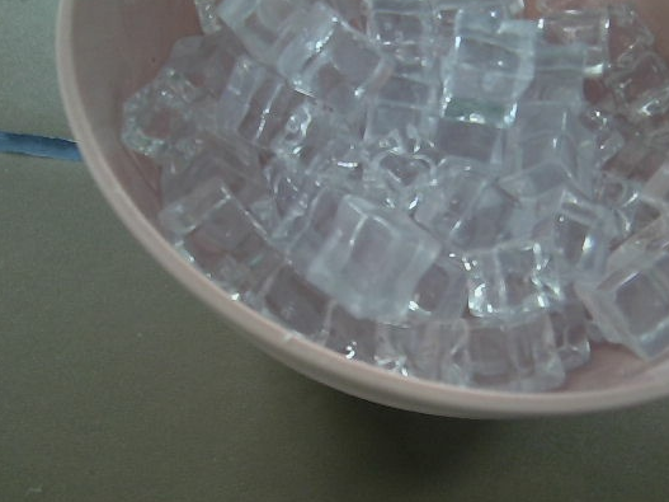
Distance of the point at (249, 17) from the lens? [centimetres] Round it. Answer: 19 cm.
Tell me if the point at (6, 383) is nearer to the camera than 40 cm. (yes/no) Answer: Yes.
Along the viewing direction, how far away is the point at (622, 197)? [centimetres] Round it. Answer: 18 cm.
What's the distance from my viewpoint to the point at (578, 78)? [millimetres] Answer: 191 mm.
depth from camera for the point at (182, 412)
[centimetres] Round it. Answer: 20 cm.
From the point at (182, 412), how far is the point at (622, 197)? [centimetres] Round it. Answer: 16 cm.
